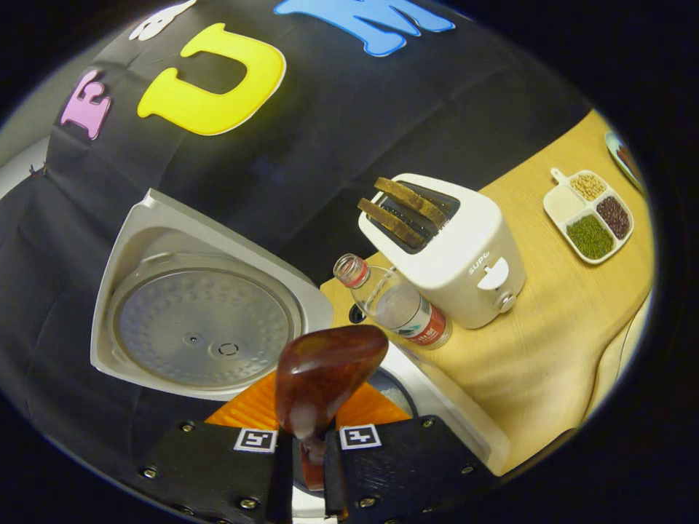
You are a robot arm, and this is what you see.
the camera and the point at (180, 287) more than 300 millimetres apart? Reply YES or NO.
NO.
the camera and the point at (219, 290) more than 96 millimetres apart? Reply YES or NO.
YES.
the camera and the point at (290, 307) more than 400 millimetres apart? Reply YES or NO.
NO.
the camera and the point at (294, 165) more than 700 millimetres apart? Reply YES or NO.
NO.
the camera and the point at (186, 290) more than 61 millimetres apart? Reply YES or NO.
YES.
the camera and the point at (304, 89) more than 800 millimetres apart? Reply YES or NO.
NO.
